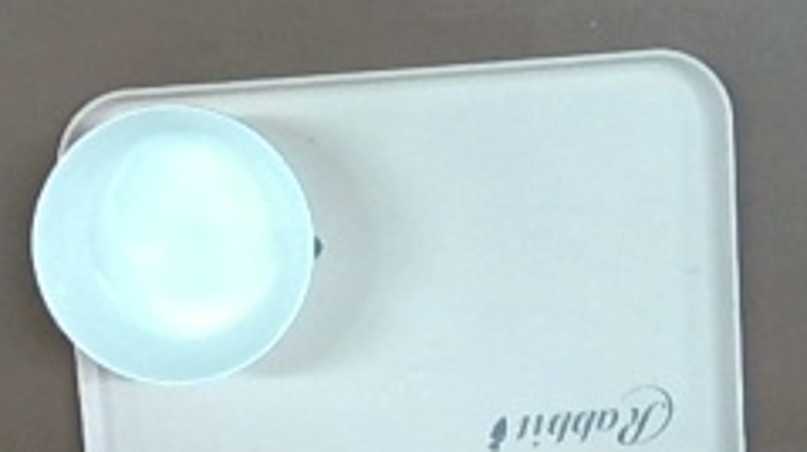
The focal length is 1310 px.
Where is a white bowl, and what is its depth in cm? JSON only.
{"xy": [170, 231], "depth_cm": 58.9}
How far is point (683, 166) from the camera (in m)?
0.59
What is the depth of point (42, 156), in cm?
60.5
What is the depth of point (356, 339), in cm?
60.9
